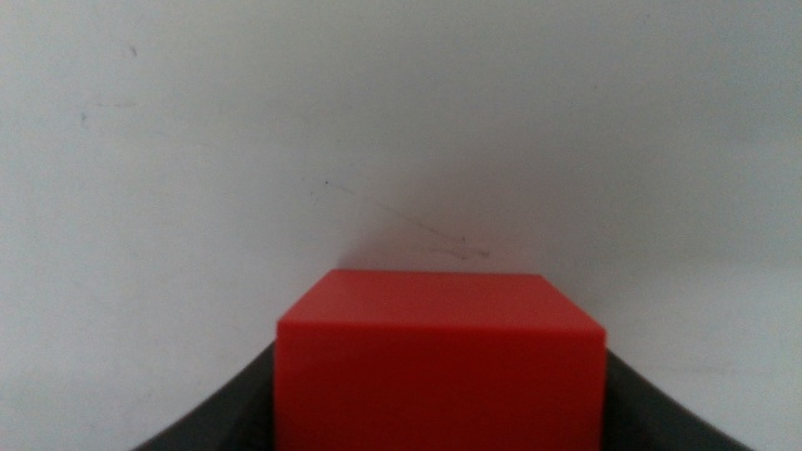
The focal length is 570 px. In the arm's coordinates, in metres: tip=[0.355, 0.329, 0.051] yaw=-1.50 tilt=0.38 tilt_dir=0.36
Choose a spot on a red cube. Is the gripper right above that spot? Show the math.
Red cube: at (440, 363)
Where the gripper would land: (433, 375)
Offset right in the image: about 0.004 m
Offset up in the image: about 0.010 m
Image right, in the arm's axes = (cos(yaw), sin(yaw)) = (cos(-1.50), sin(-1.50)) = (0.071, -0.997)
Image up, in the arm's axes = (-sin(yaw), cos(yaw)) = (0.997, 0.071)
Move = offset right * image right + offset up * image up = 0.004 * (0.071, -0.997) + 0.010 * (0.997, 0.071) = (0.010, -0.003) m
Target = tip + move = (0.355, 0.329) + (0.010, -0.003) = (0.365, 0.326) m
Distance to move = sqrt(0.010^2 + (-0.003)^2) = 0.010 m
Lined up (within 0.02 m)? 0.010 < 0.02, so yes
